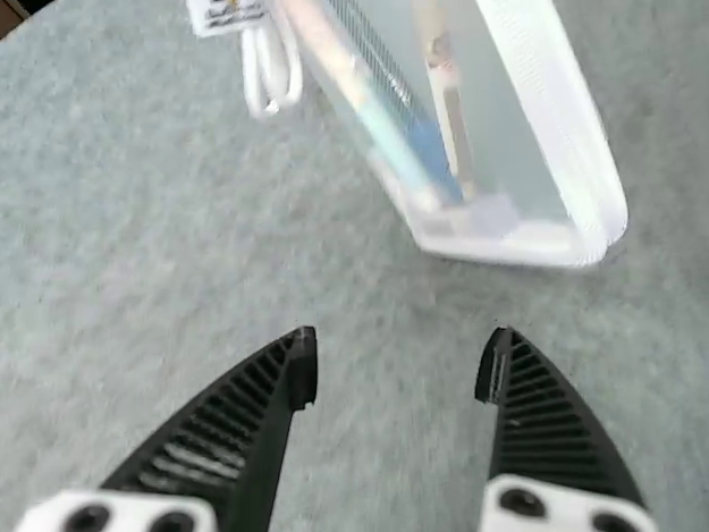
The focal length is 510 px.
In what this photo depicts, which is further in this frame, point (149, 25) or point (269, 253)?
point (149, 25)

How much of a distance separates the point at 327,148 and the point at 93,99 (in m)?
0.173

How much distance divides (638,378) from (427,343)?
98 millimetres

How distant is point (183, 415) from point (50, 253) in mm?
268

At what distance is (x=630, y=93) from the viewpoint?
29.7cm

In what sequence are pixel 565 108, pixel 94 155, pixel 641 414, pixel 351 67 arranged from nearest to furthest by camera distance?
1. pixel 565 108
2. pixel 351 67
3. pixel 641 414
4. pixel 94 155

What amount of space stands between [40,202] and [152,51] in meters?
0.129

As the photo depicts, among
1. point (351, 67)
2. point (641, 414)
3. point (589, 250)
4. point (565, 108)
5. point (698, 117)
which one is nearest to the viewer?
point (565, 108)

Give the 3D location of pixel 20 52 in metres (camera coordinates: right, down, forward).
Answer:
(-0.248, -0.159, 0.375)

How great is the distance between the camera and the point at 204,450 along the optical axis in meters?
0.089

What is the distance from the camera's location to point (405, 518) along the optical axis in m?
0.238

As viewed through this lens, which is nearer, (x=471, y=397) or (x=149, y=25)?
(x=471, y=397)

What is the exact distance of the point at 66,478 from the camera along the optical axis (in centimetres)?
26.4

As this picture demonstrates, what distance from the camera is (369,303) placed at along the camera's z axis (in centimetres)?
27.5

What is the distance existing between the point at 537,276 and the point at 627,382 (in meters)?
0.064

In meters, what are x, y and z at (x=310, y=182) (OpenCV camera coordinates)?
(-0.026, -0.050, 0.305)

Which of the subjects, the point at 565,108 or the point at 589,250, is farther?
the point at 589,250

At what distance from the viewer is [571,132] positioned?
15.0cm

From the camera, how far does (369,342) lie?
0.880ft

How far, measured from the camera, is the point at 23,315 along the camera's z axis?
300mm

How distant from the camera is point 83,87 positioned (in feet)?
1.164

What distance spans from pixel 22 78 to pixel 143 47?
9.4 centimetres

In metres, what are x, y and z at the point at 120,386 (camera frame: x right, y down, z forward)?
(-0.126, 0.065, 0.277)
